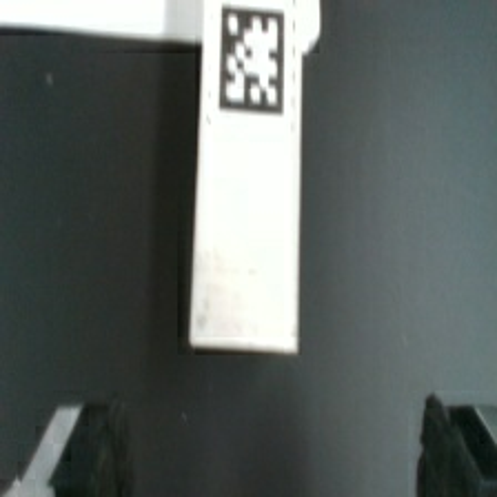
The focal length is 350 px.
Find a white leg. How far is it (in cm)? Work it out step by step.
Position in the image: (249, 200)
Edges: (198, 172), (297, 176)
Apparent span = √((297 − 198)² + (176 − 172)²) = 99 px
Physical span ≈ 2.9 cm
Distance from the camera = focal length × physical span ÷ apparent span = 350 × 2.9 ÷ 99 = 10.3 cm
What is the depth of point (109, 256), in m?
0.128
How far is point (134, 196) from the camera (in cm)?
13.1
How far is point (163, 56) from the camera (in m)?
0.136
